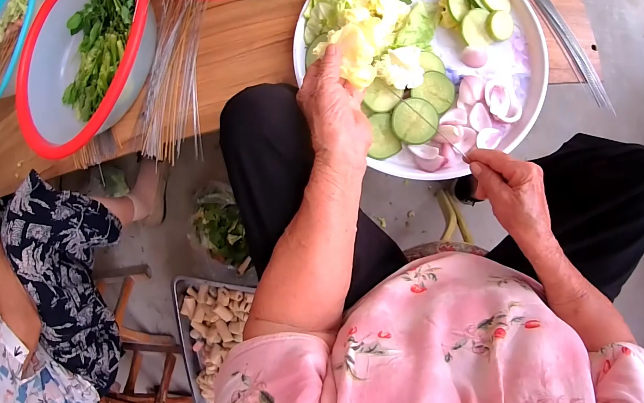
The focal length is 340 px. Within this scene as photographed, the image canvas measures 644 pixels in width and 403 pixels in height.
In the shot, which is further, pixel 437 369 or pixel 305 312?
pixel 305 312

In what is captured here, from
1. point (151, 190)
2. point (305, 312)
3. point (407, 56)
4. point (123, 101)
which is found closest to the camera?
point (305, 312)

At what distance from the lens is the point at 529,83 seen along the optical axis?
0.385 m

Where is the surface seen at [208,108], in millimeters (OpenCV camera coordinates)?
(-180, -143, 487)

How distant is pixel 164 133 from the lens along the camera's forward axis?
0.508 meters

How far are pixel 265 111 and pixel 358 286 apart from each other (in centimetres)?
21.4

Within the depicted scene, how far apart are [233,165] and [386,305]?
210 millimetres

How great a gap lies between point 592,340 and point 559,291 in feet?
0.245

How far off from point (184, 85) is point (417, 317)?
476mm

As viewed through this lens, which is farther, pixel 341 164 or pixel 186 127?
pixel 186 127

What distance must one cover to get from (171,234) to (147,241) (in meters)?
0.106

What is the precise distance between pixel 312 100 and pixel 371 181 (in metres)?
0.454

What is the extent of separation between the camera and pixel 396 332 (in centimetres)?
27.4

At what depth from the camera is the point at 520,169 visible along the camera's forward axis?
0.938ft

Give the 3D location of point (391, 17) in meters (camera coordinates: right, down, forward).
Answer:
(0.090, -0.251, 0.400)

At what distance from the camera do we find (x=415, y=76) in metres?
0.398

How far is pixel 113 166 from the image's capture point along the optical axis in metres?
0.887

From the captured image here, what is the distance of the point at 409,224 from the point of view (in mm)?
754

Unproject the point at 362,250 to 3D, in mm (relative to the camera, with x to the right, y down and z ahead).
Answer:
(46, 56, 378)

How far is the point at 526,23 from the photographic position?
367 mm

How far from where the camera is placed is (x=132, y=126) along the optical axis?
524mm

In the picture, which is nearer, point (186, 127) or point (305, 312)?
point (305, 312)

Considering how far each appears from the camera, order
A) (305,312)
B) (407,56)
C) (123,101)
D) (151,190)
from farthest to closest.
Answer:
(151,190)
(123,101)
(407,56)
(305,312)
